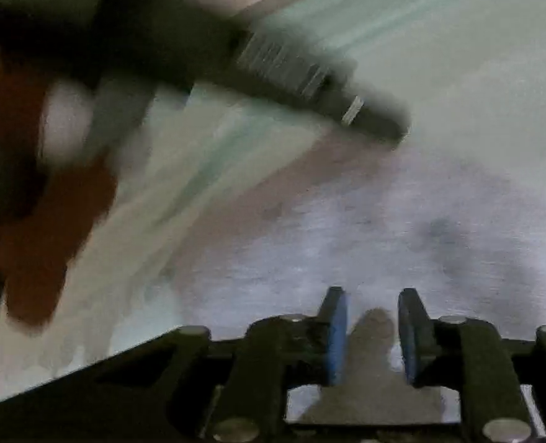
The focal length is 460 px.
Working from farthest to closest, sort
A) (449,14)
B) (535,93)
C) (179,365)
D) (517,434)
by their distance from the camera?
(449,14), (535,93), (179,365), (517,434)

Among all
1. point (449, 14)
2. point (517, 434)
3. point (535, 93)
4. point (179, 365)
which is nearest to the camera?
point (517, 434)

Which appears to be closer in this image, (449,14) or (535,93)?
(535,93)

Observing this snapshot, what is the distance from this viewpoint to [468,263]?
0.226 m

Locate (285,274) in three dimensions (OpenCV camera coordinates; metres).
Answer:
(0.007, 0.032, 0.283)

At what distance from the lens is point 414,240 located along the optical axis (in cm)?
25.2

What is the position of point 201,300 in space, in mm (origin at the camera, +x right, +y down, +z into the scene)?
(-49, 52, 306)

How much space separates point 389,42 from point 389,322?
0.338m

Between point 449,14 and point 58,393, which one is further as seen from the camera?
point 449,14

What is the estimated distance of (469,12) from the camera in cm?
42.7

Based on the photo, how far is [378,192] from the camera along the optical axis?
0.945 feet

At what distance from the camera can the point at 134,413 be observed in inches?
2.55

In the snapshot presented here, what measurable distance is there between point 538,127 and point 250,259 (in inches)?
8.76

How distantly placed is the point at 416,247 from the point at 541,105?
16.5 centimetres

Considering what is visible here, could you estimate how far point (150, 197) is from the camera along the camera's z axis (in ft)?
1.340

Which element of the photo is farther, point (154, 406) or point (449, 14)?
point (449, 14)

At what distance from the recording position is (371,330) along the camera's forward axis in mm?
229

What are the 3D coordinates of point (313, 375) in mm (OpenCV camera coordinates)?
(8, 33, 95)

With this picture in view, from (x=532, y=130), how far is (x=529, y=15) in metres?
0.181

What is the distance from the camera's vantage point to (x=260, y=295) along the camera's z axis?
0.926 ft

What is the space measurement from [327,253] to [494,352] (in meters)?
0.200

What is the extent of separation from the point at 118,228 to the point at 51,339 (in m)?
0.117

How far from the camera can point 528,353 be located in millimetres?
83
